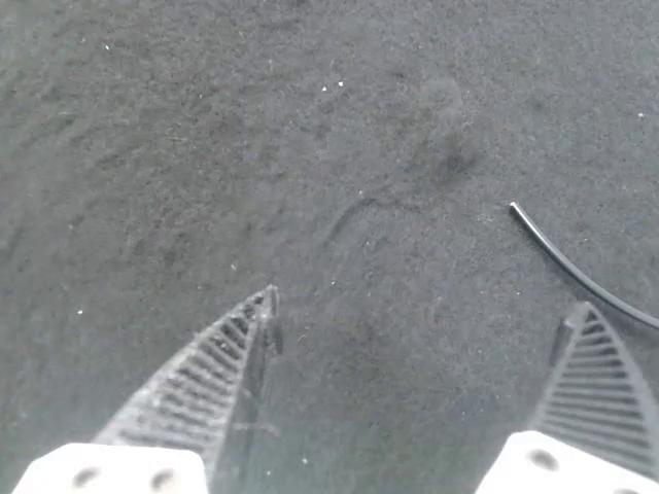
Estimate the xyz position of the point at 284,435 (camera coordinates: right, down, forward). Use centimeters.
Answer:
(-1.2, 6.3, 15.1)

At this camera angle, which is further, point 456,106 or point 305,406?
point 456,106

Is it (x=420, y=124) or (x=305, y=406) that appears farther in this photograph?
(x=420, y=124)

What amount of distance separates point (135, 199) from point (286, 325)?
7.1 cm

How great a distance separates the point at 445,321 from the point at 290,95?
0.103 metres

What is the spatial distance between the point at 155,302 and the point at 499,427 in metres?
0.122

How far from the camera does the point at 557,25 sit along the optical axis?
0.197 meters

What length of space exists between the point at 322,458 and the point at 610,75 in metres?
0.185

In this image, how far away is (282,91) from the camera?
182mm

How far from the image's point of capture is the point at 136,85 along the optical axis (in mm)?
180

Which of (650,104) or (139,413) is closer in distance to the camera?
(139,413)

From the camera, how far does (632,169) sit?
18.1 cm

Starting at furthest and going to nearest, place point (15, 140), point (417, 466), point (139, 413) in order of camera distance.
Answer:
point (15, 140) > point (417, 466) > point (139, 413)

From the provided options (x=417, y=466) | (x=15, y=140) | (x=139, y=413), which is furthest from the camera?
(x=15, y=140)

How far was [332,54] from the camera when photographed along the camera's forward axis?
188mm

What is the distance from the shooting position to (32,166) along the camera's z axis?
0.556 feet

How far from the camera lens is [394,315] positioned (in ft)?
0.533

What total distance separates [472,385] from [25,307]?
152mm

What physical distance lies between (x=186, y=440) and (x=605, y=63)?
209 mm

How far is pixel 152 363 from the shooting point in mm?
155

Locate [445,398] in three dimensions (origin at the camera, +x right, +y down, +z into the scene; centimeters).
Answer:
(4.1, 5.3, 15.6)

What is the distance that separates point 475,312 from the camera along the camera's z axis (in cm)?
16.4

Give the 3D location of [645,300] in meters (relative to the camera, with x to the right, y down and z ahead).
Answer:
(0.115, 0.021, 0.168)
